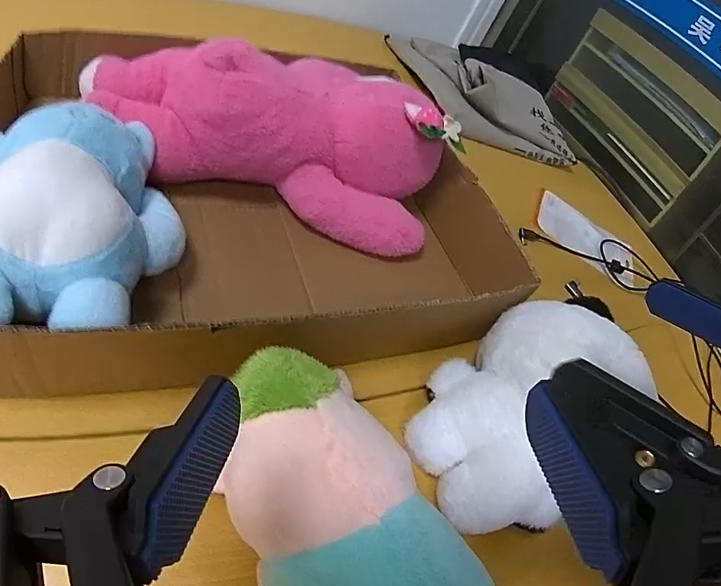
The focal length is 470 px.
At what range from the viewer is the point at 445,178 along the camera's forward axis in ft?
1.514

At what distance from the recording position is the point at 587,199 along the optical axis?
2.439ft

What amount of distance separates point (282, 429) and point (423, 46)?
85.5 cm

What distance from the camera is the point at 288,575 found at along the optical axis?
0.178m

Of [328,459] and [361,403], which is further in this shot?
[361,403]

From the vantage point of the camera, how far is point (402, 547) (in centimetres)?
18.1

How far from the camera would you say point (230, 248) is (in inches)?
14.36

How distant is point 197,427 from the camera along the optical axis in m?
0.094

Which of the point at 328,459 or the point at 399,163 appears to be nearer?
the point at 328,459

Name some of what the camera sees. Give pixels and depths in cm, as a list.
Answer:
- blue plush [51,215]: 20.2 cm
- shallow cardboard box [225,337]: 24.2 cm
- grey cloth bag [476,93]: 69.2 cm
- white panda plush [487,436]: 28.5 cm
- big pink bear [265,115]: 34.9 cm

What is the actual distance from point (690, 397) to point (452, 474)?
1.376 ft

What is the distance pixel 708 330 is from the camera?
17.0 cm

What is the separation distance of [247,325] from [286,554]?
0.117 m

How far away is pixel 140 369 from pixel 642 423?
9.51 inches

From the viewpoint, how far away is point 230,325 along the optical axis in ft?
0.763

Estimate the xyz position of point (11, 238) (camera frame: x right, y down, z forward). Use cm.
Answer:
(-17.8, -2.3, 18.8)

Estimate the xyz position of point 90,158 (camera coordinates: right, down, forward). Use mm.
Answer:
(-162, -76, 237)

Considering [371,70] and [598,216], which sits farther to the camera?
[598,216]
